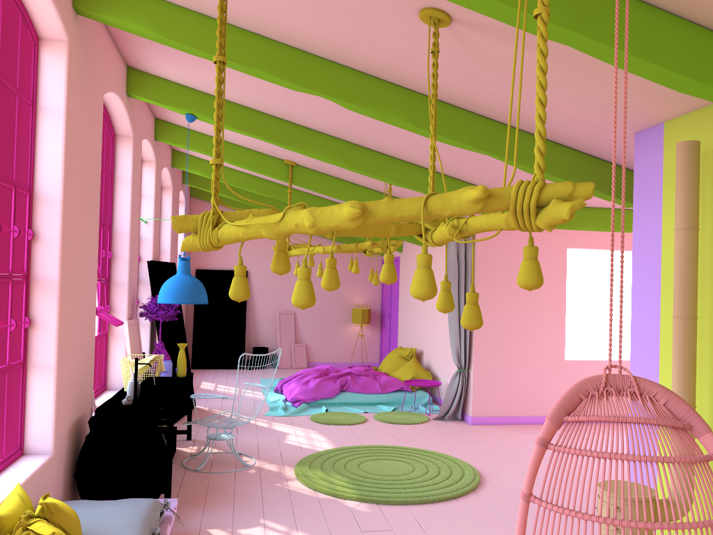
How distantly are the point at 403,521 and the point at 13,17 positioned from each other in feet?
15.1

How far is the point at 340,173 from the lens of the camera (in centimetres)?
847

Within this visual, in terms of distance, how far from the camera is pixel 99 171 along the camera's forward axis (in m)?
5.31

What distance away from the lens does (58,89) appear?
4.31m

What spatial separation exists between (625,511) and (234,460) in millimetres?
4410

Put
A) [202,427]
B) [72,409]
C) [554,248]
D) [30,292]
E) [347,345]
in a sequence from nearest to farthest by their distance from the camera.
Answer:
[30,292], [72,409], [202,427], [554,248], [347,345]

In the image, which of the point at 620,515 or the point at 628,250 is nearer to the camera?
the point at 620,515

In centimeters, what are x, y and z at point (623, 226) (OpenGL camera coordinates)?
(108, 20, -250)

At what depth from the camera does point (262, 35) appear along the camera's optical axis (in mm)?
4594

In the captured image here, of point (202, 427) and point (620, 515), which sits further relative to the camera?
point (202, 427)

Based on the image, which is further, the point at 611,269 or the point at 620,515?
the point at 620,515

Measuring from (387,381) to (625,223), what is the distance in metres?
4.61

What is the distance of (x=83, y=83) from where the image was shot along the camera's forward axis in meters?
4.71

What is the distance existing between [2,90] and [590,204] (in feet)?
19.2

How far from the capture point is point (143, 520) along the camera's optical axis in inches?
146

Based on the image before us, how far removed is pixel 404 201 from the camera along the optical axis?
232 centimetres

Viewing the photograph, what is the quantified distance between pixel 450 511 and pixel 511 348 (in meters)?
3.94

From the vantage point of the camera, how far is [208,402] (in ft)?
32.2

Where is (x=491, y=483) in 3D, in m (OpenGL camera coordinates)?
(1.35, -2.08, -6.16)

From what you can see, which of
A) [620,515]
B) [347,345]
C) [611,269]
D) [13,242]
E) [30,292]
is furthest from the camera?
[347,345]

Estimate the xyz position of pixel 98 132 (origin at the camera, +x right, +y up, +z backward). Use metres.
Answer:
(-2.19, 1.20, -5.24)

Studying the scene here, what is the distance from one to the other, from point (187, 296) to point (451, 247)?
4.05 metres

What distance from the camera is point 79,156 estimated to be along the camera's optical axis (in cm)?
468
